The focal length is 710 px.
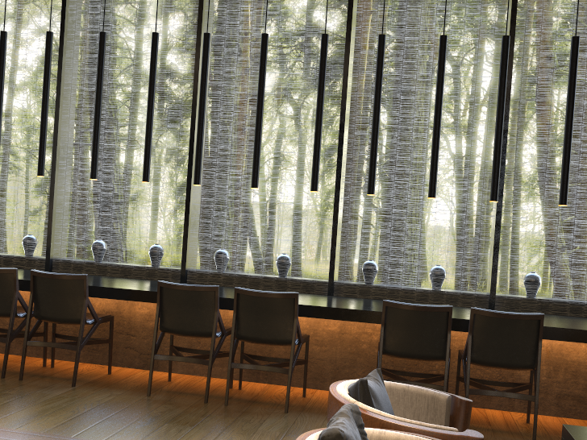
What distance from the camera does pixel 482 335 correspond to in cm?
474

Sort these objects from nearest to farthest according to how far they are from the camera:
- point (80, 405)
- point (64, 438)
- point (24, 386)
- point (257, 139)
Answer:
point (64, 438), point (80, 405), point (24, 386), point (257, 139)

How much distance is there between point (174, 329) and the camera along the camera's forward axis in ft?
16.8

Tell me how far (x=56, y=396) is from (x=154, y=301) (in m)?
1.09

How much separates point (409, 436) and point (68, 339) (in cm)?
393

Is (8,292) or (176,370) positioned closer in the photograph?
(8,292)

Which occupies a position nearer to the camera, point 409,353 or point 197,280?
point 409,353

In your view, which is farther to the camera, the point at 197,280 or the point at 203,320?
the point at 197,280

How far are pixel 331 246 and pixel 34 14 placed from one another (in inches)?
719

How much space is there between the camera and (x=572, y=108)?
5.42 metres

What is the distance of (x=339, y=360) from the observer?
5.64 metres

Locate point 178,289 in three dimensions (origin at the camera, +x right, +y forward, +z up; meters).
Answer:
(-0.82, 5.06, -0.50)

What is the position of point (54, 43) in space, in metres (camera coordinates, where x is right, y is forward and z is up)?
(-7.26, 21.64, 5.34)

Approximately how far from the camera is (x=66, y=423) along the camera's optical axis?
4185 mm

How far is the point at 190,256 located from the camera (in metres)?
7.20

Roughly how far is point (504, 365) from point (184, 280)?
348 cm

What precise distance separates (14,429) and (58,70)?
451cm

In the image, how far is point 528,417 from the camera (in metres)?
5.07

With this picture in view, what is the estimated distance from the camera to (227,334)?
5292 mm

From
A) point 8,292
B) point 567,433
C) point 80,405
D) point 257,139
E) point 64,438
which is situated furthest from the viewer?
point 257,139

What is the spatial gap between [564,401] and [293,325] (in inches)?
84.2

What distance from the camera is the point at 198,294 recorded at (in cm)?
504

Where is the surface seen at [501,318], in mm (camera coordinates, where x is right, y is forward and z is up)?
(1352, 4668, -644)
